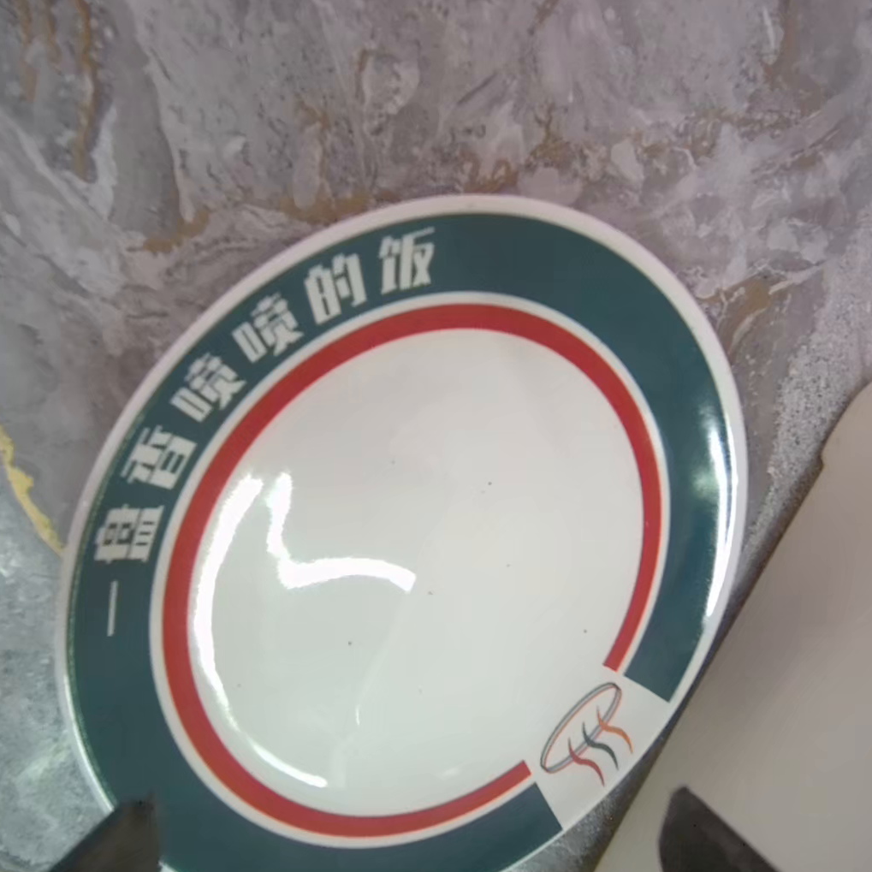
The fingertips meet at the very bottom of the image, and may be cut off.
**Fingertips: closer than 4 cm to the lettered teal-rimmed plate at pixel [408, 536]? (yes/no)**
no

